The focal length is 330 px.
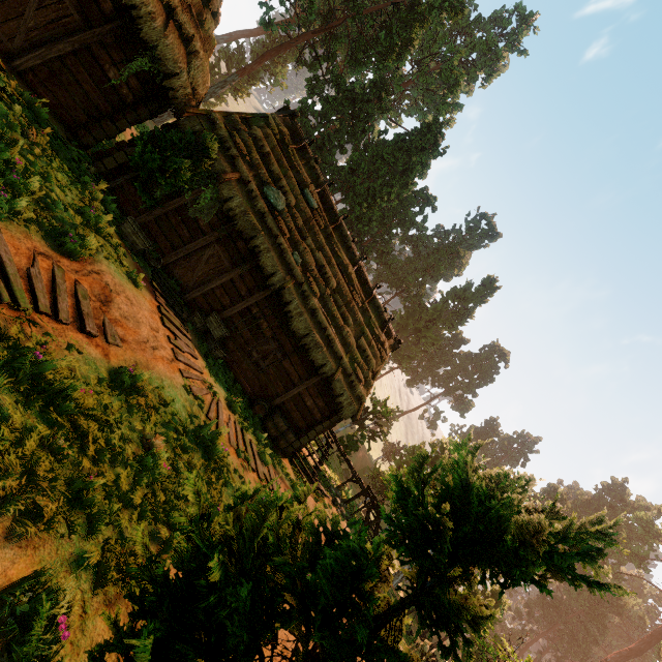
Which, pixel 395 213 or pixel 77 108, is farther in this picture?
pixel 395 213

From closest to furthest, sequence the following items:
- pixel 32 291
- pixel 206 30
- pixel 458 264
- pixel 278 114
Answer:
pixel 32 291, pixel 206 30, pixel 278 114, pixel 458 264

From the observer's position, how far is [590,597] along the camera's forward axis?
49938 mm

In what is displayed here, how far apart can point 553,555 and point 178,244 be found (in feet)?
40.5

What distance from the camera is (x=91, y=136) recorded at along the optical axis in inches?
391

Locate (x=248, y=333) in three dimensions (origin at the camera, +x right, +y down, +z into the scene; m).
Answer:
(-3.11, 0.10, 12.52)

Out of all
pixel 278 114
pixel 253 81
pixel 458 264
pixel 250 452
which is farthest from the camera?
pixel 458 264

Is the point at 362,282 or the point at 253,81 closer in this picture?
the point at 362,282

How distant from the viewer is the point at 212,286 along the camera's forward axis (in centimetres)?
1179

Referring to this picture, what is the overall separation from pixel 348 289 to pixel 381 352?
151 inches

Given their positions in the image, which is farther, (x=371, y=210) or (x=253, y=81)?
(x=253, y=81)

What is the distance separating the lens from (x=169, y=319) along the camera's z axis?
8.79 metres

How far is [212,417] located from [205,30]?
11.3 m

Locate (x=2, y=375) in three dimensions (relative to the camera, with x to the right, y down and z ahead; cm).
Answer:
(-362, 50, 365)

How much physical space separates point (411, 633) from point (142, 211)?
24.7 m

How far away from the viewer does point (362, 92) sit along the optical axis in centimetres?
3675

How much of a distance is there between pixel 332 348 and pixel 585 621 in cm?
6406

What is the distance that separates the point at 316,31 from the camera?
31.9m

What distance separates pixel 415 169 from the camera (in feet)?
127

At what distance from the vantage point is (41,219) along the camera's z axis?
609 centimetres

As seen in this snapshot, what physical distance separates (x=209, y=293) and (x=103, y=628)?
9.92m

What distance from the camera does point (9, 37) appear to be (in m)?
7.71

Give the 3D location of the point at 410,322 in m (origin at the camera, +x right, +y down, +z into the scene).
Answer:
(12.49, -1.39, 52.25)
